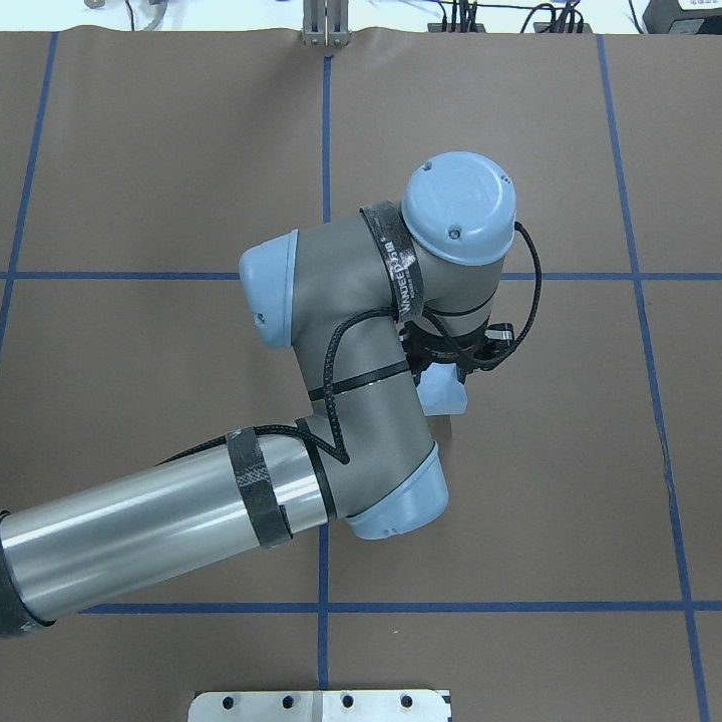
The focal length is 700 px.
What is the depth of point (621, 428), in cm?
83.0
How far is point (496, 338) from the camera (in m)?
0.675
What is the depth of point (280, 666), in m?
0.737
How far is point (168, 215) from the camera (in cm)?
93.2
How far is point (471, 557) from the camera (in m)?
0.782
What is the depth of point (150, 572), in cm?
45.2
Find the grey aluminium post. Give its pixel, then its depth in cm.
(325, 23), 99.0 cm
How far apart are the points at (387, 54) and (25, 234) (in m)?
0.567
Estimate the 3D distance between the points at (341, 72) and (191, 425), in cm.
55.9
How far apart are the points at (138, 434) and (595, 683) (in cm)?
57.0
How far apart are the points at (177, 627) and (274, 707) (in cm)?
13.2
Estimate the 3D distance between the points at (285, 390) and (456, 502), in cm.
24.1
